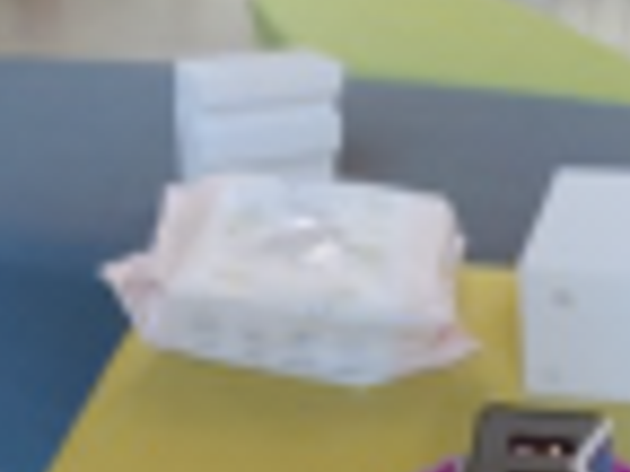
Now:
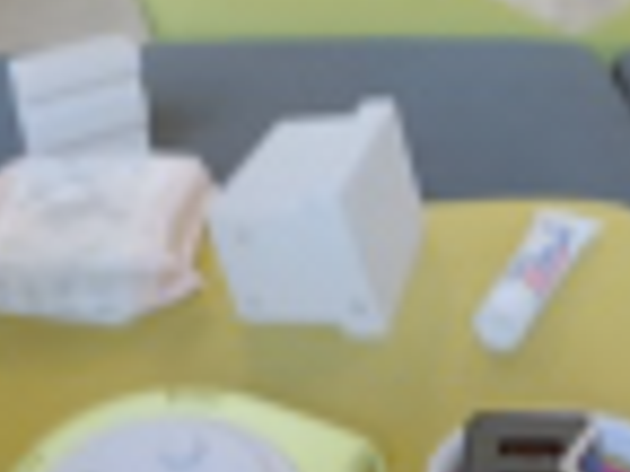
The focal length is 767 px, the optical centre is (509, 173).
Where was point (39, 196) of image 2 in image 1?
[256, 221]
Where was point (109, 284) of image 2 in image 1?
[364, 337]
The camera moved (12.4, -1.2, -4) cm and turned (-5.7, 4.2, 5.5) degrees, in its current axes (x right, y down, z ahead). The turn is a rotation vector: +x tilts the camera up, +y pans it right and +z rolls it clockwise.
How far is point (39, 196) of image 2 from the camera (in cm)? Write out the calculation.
Same point in image 1: (256, 221)
Lens distortion: too large to triangulate
Estimated depth ≈ 37.7 cm
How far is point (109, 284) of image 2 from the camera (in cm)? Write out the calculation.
Same point in image 1: (364, 337)
Lens distortion: too large to triangulate
Estimated depth ≈ 34.4 cm
